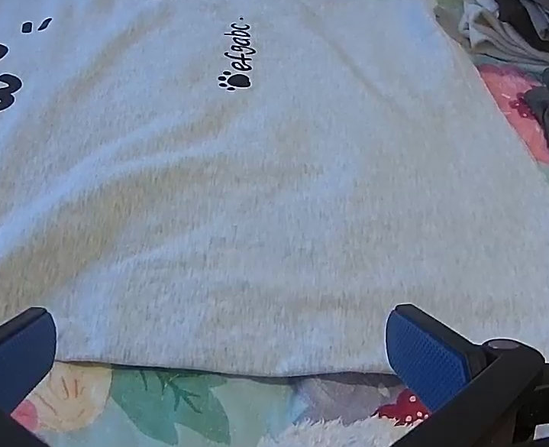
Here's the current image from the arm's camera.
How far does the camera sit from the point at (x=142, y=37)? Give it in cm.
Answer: 52.2 cm.
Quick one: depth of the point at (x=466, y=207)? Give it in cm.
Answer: 39.8 cm.
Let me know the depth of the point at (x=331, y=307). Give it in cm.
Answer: 32.2 cm.
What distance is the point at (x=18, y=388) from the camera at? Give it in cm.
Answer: 10.9 cm.
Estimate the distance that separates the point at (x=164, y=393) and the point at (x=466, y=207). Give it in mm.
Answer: 250 mm.
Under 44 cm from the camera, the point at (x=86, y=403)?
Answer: Yes.
